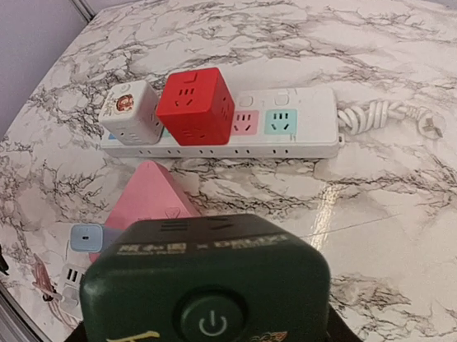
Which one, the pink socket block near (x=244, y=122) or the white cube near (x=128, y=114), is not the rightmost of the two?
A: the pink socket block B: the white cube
B
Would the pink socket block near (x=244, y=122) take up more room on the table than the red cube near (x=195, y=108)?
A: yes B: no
B
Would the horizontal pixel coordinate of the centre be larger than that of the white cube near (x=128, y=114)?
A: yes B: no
A
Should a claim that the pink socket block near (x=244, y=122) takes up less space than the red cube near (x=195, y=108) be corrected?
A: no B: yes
A
